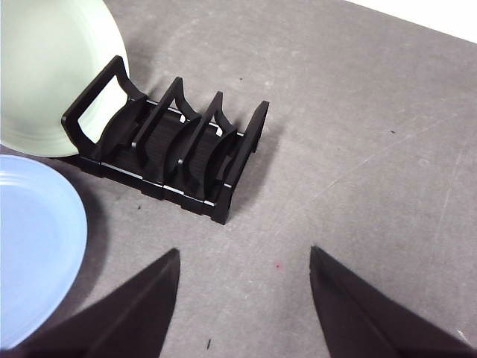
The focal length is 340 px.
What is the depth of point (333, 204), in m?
0.395
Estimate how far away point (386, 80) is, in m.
0.528
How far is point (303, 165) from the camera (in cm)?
42.0
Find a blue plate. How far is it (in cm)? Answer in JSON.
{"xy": [43, 231], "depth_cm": 32.5}
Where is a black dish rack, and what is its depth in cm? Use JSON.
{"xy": [184, 158], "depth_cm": 30.9}
